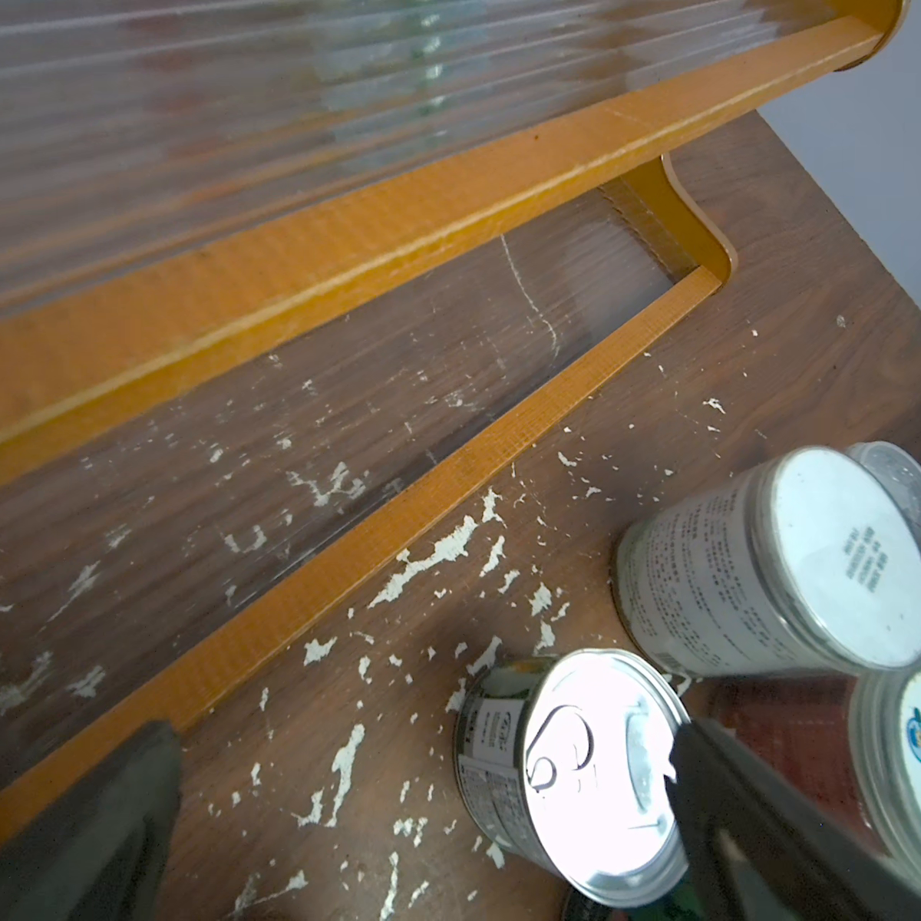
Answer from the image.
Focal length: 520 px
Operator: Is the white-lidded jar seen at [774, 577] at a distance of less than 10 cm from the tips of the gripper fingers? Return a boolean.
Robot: False
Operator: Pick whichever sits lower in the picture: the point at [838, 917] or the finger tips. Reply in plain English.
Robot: In the picture, the point at [838, 917] appears lower than the finger tips.
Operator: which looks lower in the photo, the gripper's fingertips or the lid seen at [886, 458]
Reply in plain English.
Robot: In the photo, the gripper's fingertips appear lower than the lid seen at [886, 458].
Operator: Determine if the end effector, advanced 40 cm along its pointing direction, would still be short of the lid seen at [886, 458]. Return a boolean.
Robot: False
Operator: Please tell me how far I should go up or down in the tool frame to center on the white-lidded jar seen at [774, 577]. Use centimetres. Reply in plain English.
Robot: Shift 4.1 cm down.
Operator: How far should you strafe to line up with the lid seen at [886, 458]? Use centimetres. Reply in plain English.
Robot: I'd say 26.9 cm right.
